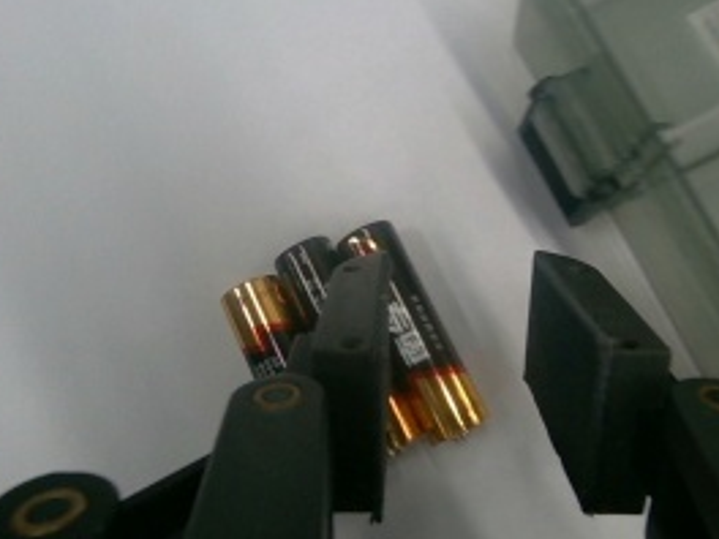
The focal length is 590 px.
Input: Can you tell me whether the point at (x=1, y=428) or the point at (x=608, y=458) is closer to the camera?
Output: The nearer one is the point at (x=608, y=458).
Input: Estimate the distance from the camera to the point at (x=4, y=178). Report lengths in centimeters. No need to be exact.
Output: The depth is 16 cm.
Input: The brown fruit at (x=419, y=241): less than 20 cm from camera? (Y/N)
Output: I can't find the brown fruit in this picture.
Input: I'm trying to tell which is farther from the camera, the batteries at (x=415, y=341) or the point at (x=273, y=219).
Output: It's the point at (x=273, y=219).
